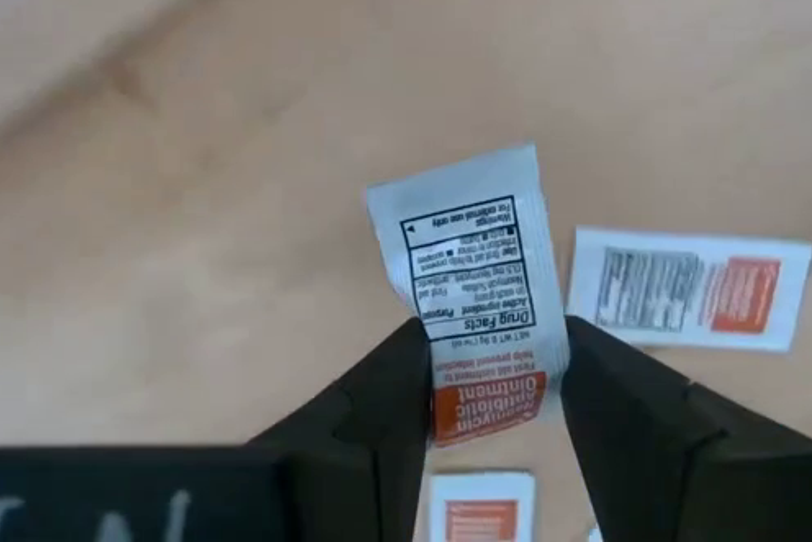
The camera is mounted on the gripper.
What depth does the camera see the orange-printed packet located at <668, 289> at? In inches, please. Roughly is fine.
6 in
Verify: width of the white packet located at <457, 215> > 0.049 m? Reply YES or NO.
NO
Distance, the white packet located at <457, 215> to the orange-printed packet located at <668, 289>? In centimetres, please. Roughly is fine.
8 cm
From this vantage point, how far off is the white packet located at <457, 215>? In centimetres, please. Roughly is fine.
10 cm
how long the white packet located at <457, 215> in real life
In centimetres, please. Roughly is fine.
5 cm
